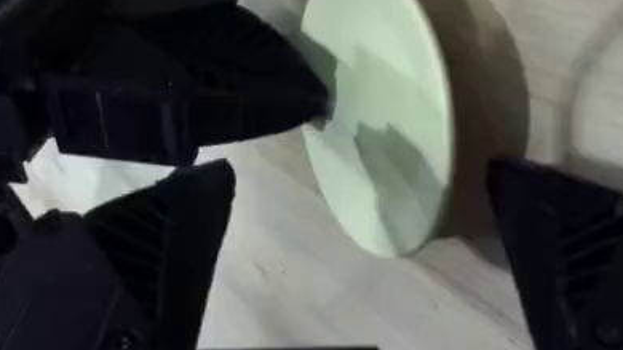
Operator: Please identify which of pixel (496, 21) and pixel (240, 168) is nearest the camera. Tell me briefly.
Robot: Pixel (496, 21) is closer to the camera.
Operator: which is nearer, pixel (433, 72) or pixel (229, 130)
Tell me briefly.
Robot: The nearer one is pixel (433, 72).
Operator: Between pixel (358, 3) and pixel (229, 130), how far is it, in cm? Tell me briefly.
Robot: About 6.9 centimetres apart.
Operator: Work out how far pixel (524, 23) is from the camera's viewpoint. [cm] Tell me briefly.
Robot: Pixel (524, 23) sits about 18.0 centimetres away.
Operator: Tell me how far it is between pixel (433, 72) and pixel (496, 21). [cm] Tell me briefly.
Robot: About 3.3 centimetres, straight-line.
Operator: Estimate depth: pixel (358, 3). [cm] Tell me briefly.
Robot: 21.0 centimetres.
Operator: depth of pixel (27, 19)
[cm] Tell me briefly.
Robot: Around 20.7 centimetres.
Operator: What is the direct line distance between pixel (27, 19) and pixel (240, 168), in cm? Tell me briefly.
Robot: I get 15.7 centimetres.
